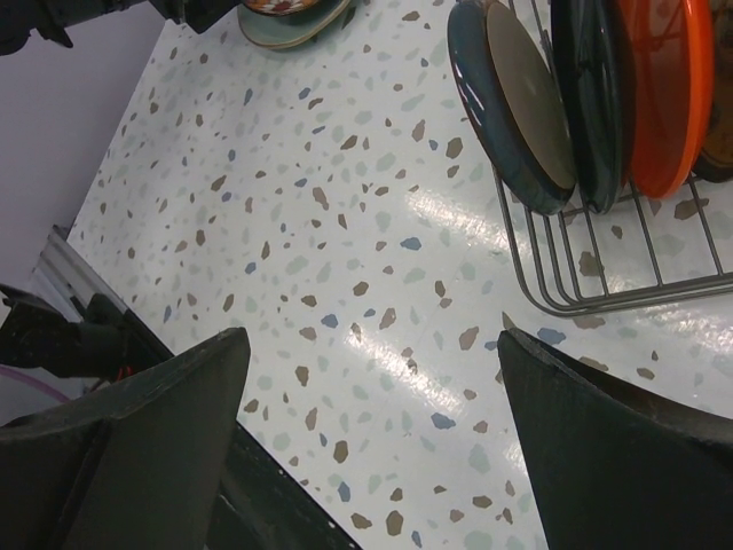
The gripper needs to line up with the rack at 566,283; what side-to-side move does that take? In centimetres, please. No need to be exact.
right 14 centimetres
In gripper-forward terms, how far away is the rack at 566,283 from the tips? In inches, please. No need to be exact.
5 inches
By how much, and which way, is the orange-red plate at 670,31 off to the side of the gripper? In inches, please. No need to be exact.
right 8 inches
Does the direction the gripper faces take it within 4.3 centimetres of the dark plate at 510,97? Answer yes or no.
no
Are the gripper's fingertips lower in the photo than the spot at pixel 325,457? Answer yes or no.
no
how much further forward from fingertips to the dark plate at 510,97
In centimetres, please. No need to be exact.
14 centimetres
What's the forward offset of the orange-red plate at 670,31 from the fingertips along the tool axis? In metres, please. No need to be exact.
0.24 metres
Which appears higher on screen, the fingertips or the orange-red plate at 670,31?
the orange-red plate at 670,31
